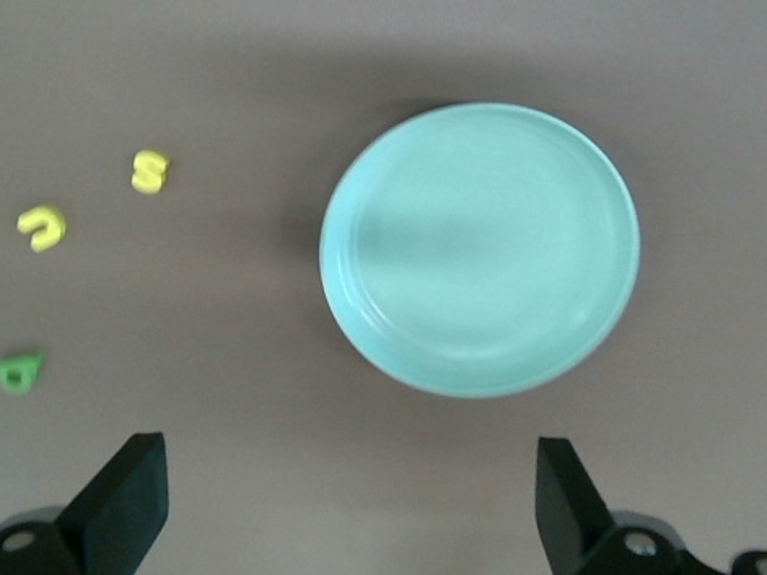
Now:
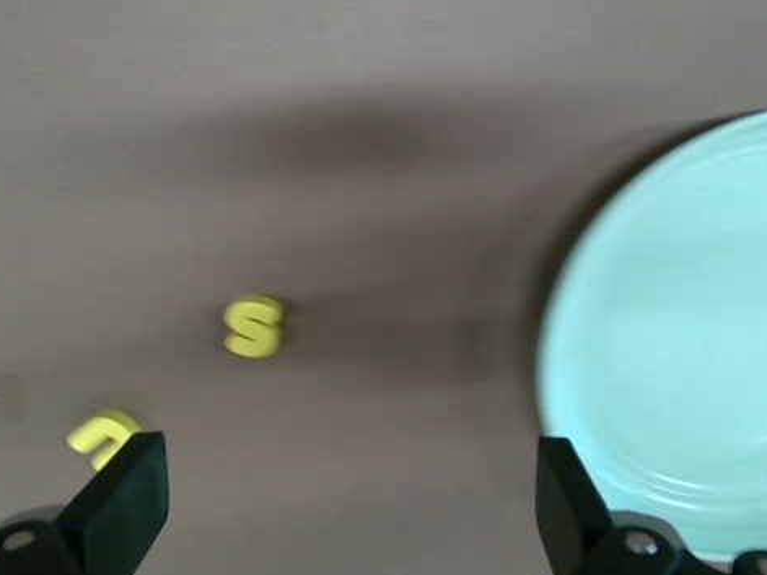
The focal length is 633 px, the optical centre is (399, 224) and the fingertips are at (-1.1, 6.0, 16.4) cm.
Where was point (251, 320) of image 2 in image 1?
[147, 167]
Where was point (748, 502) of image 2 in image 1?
[455, 360]
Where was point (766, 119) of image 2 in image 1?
[469, 109]
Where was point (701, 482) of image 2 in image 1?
[427, 341]
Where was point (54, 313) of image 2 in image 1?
[20, 133]
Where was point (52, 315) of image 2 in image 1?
[19, 134]
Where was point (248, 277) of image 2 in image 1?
[150, 138]
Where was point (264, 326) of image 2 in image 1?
[154, 173]
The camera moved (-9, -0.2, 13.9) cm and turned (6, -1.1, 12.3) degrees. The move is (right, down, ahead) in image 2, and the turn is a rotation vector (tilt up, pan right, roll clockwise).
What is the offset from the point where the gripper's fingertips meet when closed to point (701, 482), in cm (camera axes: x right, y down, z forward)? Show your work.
Match in image 1: (427, 341)
Lens distortion: small
With the camera's turn undone = (427, 341) rotated by (-6, 1.1, -12.3) degrees = (472, 401)
Parallax in x = 472 - 701 = -229 px
Pixels from centre = 472 - 399 = 73 px
Depth = (focal length · move right - pixels from centre · move ahead) / parallax = (633 · (-9) - 73 · 13.9) / (-229) = (-5697 - 1014.7) / (-229) = -6711.7 / (-229) = 29.3 cm
Right of the camera ≈ 14.1 cm
Down from the camera ≈ 12.1 cm
Offset = (right, down, depth) - fingertips = (14.1, 12.1, 29.3) - (-1.1, 6.0, 16.4) = (15.2, 6.1, 12.9) cm
Between the fingers? no
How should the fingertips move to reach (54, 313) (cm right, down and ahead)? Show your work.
Match in image 1: (20, 133)
Lens distortion: small, but there's too little parallax to triangulate reliably
Estimated depth ≈ 26.4 cm
Right of the camera ≈ -14.6 cm
Down from the camera ≈ 3.8 cm
Offset = (right, down, depth) - fingertips = (-14.6, 3.8, 26.4) - (-1.1, 6.0, 16.4) = (-13.5, -2.2, 10.0) cm
Between the fingers? no
